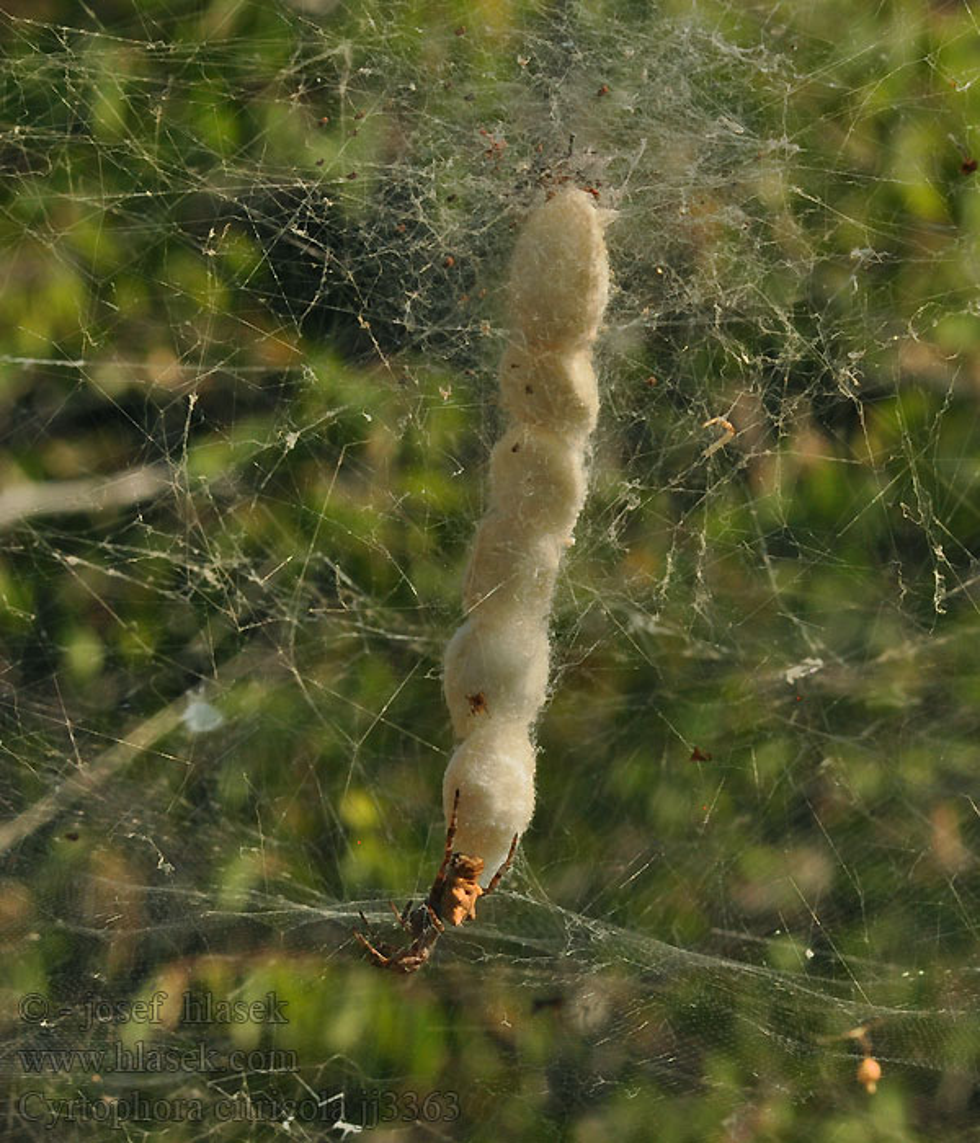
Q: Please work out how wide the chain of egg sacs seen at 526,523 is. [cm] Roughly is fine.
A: ~1 cm
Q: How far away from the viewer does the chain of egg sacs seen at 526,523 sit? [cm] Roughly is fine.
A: ~20 cm
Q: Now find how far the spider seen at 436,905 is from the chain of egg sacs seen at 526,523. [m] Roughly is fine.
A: ~0.04 m
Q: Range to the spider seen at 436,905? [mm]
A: ~196 mm
